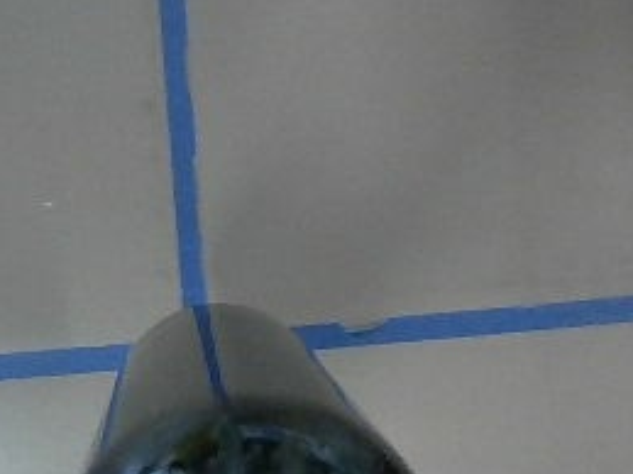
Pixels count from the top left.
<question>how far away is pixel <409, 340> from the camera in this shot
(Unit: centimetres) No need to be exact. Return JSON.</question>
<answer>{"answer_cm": 43}</answer>
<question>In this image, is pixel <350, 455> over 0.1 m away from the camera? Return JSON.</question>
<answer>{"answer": true}</answer>
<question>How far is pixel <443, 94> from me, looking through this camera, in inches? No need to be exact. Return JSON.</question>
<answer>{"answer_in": 17}</answer>
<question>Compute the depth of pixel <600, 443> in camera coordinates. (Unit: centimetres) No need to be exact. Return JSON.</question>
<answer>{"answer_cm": 44}</answer>
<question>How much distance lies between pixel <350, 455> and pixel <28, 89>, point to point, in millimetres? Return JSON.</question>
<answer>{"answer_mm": 264}</answer>
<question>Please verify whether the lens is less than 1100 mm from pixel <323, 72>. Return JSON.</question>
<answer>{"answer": true}</answer>
